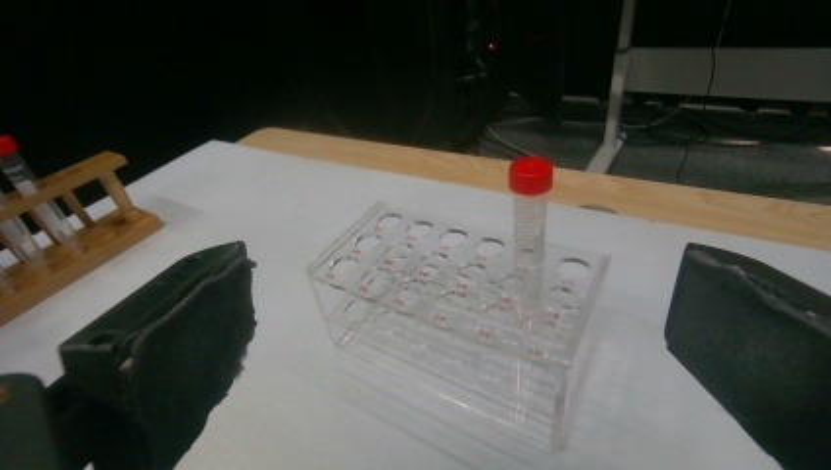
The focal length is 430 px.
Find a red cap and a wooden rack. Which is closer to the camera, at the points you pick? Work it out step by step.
Red cap: at (532, 169), depth: about 20.2 cm
Wooden rack: at (110, 234), depth: about 43.3 cm
Comparison: 20.2 < 43.3
Answer: red cap
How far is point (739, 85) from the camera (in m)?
1.376
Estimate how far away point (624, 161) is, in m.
1.594
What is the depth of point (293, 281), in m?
0.358
